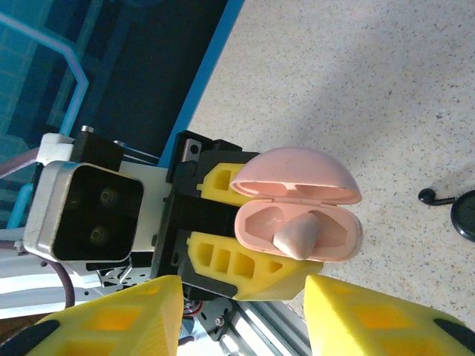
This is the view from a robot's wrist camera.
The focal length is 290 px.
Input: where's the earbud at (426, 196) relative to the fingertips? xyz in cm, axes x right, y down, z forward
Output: (18.7, -1.9, 19.7)
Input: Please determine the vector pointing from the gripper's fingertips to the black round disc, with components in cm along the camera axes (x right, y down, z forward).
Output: (20.0, -0.6, 16.5)
